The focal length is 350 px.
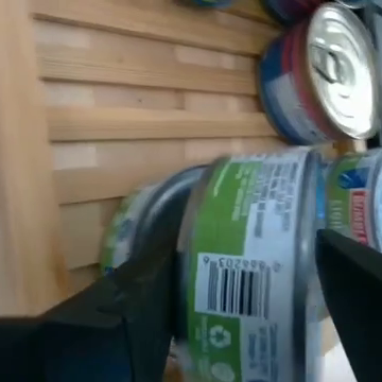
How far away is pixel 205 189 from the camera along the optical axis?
0.323 ft

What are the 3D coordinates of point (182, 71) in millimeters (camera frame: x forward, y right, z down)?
(193, -5, -66)

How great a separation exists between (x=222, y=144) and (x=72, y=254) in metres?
0.104

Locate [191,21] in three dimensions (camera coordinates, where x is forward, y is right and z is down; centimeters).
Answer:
(20.0, 0.1, -9.8)

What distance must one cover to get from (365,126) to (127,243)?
0.171m

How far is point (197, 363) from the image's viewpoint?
9.0cm

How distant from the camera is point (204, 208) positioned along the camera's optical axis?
9.4 centimetres

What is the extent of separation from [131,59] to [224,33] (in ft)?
0.236

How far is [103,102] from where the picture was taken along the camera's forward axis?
16.4 centimetres

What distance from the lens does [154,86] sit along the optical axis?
182 millimetres

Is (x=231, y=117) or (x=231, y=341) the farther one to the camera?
(x=231, y=117)

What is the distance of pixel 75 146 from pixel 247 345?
111 mm

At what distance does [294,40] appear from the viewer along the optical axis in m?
0.203

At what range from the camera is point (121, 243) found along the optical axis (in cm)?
13.9

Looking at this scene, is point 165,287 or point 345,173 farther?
point 345,173

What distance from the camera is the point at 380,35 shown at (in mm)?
2116

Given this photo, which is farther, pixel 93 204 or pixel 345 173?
pixel 345 173
